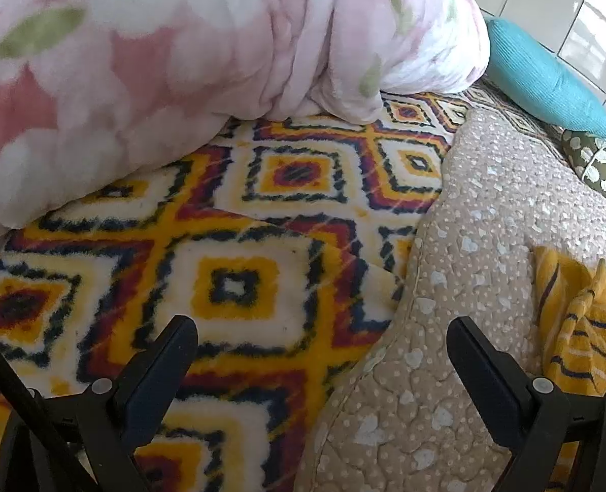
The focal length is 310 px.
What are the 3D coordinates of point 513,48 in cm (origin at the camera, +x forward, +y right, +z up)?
(40.0, 39.4, 37.2)

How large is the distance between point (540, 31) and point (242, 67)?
6.541ft

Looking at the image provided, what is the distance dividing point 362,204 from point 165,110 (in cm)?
15.9

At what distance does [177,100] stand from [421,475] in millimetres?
254

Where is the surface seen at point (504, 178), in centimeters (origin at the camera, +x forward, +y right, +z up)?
(32.6, 25.2, 8.3)

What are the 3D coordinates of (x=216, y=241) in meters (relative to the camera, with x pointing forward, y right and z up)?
(0.191, -0.054, 0.003)

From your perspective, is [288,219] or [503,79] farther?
[503,79]

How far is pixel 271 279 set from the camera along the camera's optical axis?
0.183 m

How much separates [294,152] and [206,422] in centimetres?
21.9

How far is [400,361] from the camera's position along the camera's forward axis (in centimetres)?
16.1

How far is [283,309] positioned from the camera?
0.569ft

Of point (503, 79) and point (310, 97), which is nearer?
point (310, 97)

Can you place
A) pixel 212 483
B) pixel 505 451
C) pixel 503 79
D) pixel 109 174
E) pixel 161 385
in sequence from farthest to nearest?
pixel 503 79 → pixel 109 174 → pixel 505 451 → pixel 212 483 → pixel 161 385

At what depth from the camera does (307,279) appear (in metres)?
0.186

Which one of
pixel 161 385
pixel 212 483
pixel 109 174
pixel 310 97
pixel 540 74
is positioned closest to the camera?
pixel 161 385

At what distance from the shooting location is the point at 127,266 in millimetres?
168

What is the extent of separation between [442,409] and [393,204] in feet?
0.541

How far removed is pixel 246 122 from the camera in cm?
28.4

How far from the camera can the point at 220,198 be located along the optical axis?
0.705ft

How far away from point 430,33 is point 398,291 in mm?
259

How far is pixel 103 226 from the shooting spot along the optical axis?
0.580ft

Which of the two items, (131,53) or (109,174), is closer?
(131,53)

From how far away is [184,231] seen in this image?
0.189 m
